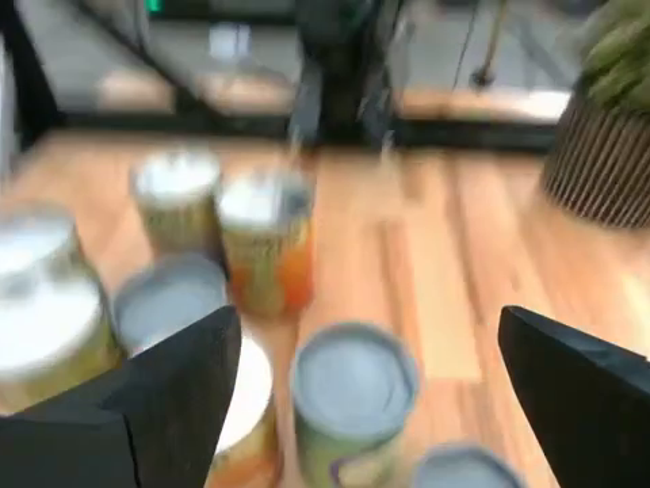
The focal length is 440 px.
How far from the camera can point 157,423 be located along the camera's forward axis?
0.065 m

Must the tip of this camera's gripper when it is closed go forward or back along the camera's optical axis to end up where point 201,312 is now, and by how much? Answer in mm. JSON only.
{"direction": "forward", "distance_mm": 144}

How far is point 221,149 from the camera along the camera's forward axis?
1.737ft

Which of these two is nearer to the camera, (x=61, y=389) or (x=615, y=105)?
(x=61, y=389)

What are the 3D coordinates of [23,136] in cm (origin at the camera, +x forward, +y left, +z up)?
(50.4, 34.2, 12.2)

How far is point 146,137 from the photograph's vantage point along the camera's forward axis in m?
0.546

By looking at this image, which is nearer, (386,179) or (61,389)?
(61,389)

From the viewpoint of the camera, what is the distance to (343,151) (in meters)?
0.533

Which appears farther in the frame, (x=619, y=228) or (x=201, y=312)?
(x=619, y=228)

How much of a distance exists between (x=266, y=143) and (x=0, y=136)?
283 millimetres

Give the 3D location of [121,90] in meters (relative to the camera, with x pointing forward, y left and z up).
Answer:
(0.630, 0.290, 0.219)

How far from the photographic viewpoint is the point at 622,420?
0.067 m

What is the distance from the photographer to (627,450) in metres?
0.066

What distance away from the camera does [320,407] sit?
20.7cm

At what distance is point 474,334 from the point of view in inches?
13.39

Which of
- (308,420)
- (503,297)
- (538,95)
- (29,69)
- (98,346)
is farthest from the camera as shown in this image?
(538,95)

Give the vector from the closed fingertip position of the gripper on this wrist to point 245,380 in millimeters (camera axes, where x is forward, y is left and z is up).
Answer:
(90, 49, -42)

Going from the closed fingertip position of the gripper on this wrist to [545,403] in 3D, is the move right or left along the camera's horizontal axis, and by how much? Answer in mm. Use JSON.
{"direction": "right", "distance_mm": 31}

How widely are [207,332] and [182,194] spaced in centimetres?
23.3

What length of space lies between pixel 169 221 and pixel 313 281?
0.129 metres

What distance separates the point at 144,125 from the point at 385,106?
0.296 metres

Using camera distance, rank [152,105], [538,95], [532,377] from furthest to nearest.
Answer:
[538,95]
[152,105]
[532,377]

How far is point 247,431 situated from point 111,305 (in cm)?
11.3

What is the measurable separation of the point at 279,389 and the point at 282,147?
1.055 feet

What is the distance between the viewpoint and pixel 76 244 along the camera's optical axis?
0.271m

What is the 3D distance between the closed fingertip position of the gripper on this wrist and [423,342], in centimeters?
24.0

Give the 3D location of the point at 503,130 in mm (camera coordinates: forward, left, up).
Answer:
(545, -224, 142)
